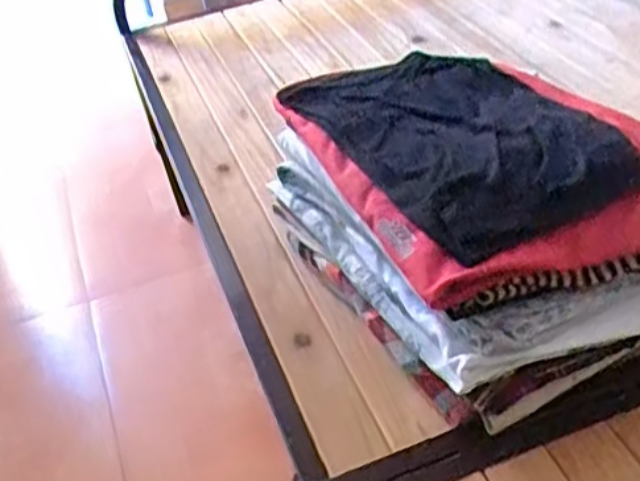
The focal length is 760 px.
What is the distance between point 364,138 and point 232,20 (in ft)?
2.636

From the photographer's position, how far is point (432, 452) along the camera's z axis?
54.6cm

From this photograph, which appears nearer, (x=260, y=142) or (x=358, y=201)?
(x=358, y=201)

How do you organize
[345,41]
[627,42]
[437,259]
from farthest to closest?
[345,41] > [627,42] > [437,259]

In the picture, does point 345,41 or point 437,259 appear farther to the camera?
point 345,41

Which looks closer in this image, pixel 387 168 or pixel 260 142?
pixel 387 168

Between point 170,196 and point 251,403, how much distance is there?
0.545 metres

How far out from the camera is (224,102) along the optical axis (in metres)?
1.435

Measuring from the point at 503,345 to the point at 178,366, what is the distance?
944mm

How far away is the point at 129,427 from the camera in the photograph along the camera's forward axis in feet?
4.307

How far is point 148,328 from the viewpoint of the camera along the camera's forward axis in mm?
1370

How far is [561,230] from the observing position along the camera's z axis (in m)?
0.503

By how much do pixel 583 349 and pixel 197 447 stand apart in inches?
33.65

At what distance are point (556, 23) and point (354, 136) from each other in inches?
24.75

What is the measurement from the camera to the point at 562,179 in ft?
1.717

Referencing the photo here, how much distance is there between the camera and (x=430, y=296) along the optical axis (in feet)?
1.543

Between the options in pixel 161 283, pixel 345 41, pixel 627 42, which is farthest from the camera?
pixel 161 283

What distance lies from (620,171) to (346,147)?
21.0cm

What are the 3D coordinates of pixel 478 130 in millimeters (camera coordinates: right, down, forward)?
(125, -87, 595)

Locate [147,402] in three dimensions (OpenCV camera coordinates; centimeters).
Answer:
(-30.4, 28.5, 133.8)

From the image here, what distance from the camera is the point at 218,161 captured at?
0.895m

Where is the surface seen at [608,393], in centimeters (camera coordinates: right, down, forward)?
(22.1, 11.7, 57.6)

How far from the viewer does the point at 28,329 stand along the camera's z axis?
4.305ft
